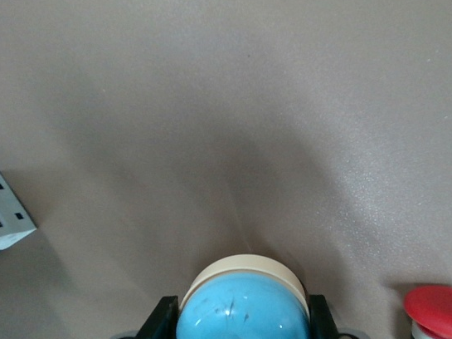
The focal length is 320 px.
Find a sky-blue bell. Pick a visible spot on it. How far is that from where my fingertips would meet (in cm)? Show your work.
Where the fingertips would meet: at (242, 308), depth: about 16.4 cm
Sky-blue bell: at (242, 324), depth: about 12.0 cm
Ahead = object depth - fingertip depth = 12.0 - 16.4 = -4.4 cm
Right of the fingertips: about 0.3 cm
Down from the fingertips: about -1.0 cm
Straight-line distance = sqrt(ahead^2 + right^2 + down^2) = sqrt((-4.4)^2 + 0.3^2 + (-1.0)^2) = 4.5 cm
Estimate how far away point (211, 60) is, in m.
0.15
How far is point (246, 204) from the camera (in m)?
0.15
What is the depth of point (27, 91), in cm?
15.5
